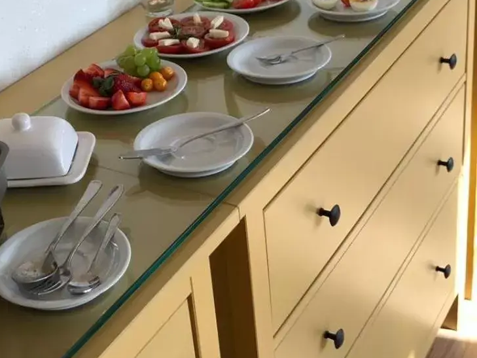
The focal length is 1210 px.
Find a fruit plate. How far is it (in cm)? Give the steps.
Location: (134, 110)
Edges: (65, 103), (187, 82)
Apparent size = sqrt((187 - 65)^2 + (103 - 82)^2) = 124 px
True size: about 17.2 cm
Depth = focal length * true size / apparent size = 1210 * 17.2 / 124 = 167.8 cm
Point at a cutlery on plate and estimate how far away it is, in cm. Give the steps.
Location: (190, 139)
Edges: (121, 160), (269, 112)
Apparent size = sqrt((269 - 121)^2 + (160 - 112)^2) = 156 px
True size: about 19.4 cm
Depth = focal length * true size / apparent size = 1210 * 19.4 / 156 = 150.5 cm
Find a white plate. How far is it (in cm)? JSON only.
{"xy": [35, 249], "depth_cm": 139.0}
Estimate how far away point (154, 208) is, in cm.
143.8
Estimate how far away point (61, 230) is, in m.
1.382
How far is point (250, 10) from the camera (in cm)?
188.7
